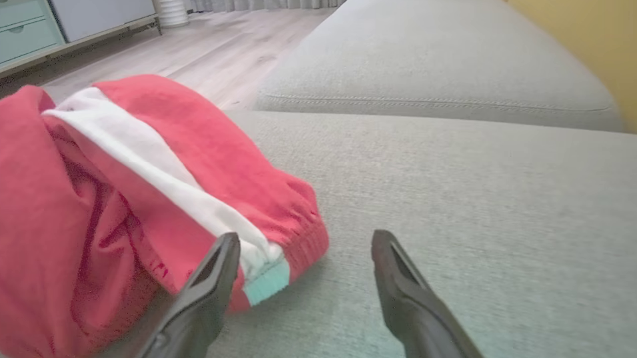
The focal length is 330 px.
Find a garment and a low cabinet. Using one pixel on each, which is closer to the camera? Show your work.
Garment: at (73, 215), depth ~ 12.4 cm
Low cabinet: at (6, 22), depth ~ 162.7 cm
Compare the depths: 12.4 < 162.7
Closer to the camera: garment
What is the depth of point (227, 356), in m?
0.142
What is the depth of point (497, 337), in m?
0.139
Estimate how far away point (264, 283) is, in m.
0.139
